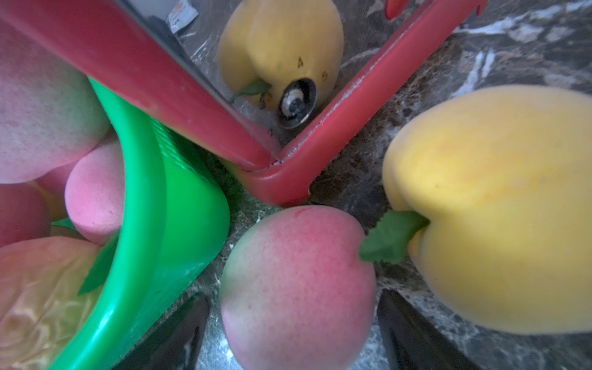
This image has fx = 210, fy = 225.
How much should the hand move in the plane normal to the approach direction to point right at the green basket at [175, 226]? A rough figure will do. left 63 mm / up 21 mm
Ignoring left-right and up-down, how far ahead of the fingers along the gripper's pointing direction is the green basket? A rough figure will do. 24 mm
